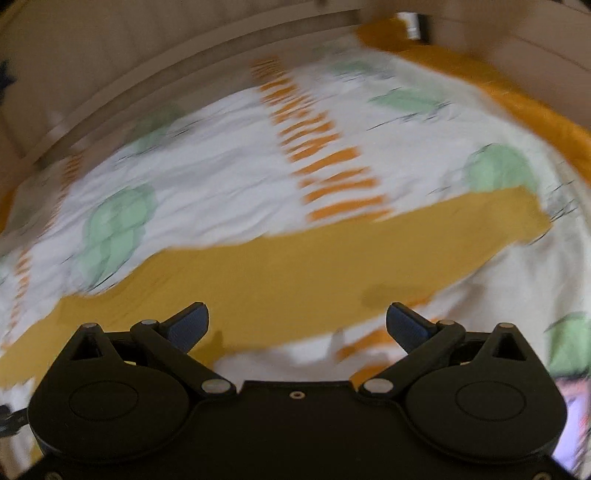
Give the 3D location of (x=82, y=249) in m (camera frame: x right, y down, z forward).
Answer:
(-0.438, 0.015, 0.434)

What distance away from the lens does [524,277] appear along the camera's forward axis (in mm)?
180

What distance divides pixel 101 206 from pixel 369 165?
0.524m

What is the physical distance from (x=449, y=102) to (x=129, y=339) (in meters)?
0.490

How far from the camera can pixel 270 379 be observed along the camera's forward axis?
0.204 metres

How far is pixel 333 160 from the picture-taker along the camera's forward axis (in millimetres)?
354

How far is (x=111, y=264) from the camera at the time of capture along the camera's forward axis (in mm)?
377

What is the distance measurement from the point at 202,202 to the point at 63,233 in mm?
426

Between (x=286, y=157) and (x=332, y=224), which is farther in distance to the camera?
(x=286, y=157)

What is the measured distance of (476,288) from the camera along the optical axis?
0.193 meters

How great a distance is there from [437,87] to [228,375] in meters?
0.537

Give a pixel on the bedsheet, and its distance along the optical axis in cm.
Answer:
(228,185), 38.8 cm

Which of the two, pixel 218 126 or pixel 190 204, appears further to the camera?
pixel 218 126

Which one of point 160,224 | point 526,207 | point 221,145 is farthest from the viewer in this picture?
point 221,145

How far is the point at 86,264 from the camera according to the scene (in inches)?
15.86

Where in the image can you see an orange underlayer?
(535, 110)

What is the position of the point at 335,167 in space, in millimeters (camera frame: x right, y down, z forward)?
(48, -96, 344)

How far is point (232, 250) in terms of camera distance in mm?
301

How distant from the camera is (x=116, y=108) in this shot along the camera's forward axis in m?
0.859
